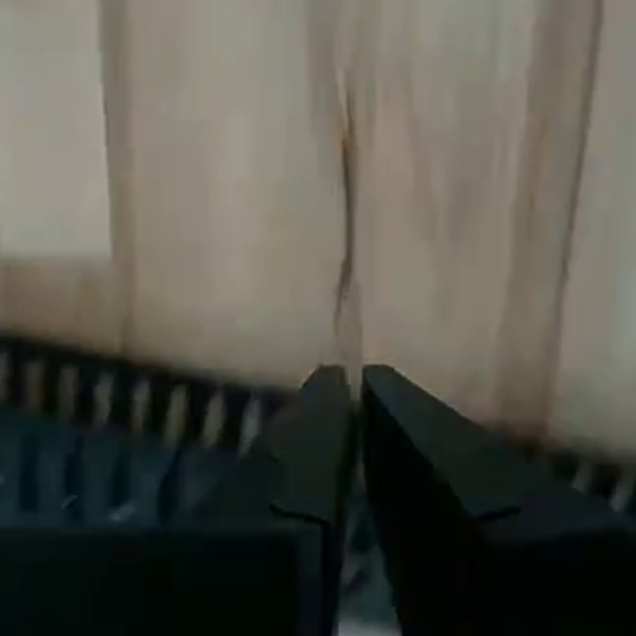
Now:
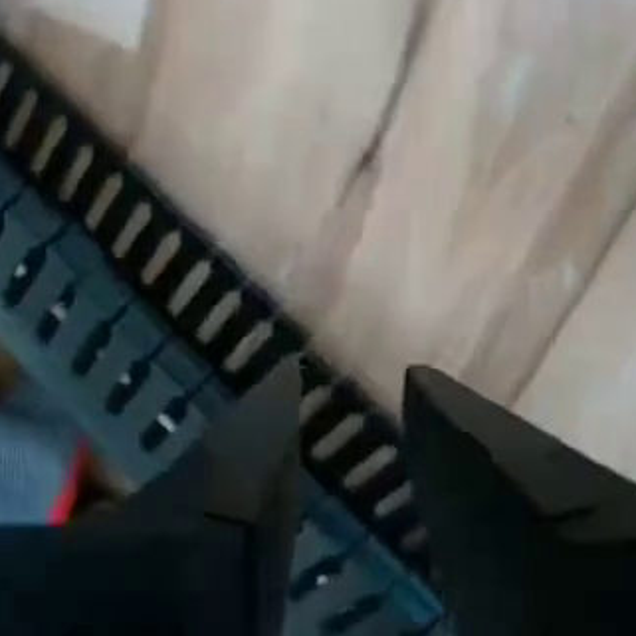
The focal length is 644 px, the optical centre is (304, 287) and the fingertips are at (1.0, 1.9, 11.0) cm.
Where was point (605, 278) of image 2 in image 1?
[578, 255]
